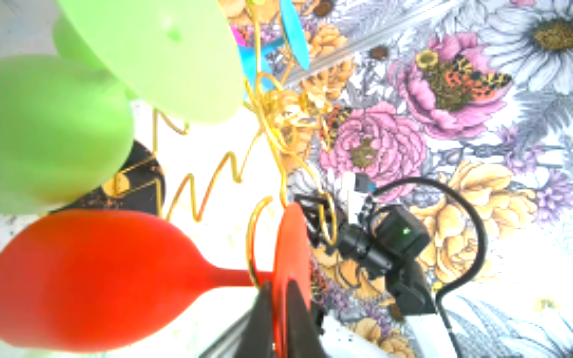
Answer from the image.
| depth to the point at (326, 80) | 33.5 inches. |
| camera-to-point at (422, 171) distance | 27.9 inches. |
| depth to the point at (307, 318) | 2.9 inches. |
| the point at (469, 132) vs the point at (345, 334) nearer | The point at (345, 334). |
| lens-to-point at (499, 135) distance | 24.7 inches. |
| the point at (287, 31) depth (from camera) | 8.4 inches. |
